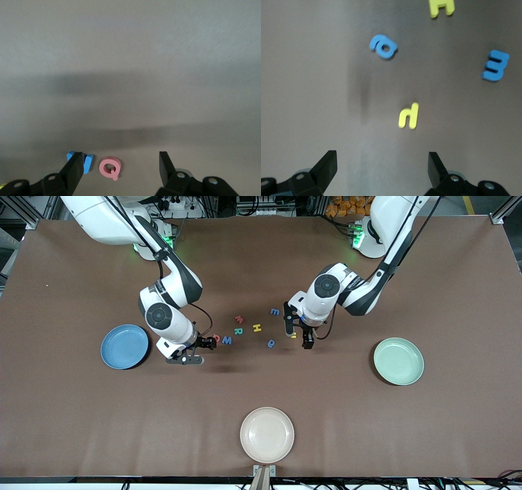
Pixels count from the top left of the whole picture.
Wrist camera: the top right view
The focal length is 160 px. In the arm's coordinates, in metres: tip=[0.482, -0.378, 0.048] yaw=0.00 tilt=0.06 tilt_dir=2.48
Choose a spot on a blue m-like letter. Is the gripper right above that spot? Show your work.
Blue m-like letter: pixel (496, 65)
Spot straight below the gripper: (387, 142)
Error right in the image: about 0.143 m
Error up in the image: about 0.102 m
Image right, in the arm's axes = (cos(yaw), sin(yaw)) = (cos(0.00), sin(0.00)) = (1.000, 0.000)
Image up, in the arm's axes = (-sin(yaw), cos(yaw)) = (0.000, 1.000)
Move = error right * image right + error up * image up = 0.143 * (1.000, 0.000) + 0.102 * (0.000, 1.000) = (0.143, 0.102) m
New position = tip + move = (0.482, -0.378) + (0.143, 0.102) = (0.625, -0.276) m
Distance to move = sqrt(0.143^2 + 0.102^2) = 0.176 m
Lined up (within 0.02 m)? 0.176 >= 0.02, so no
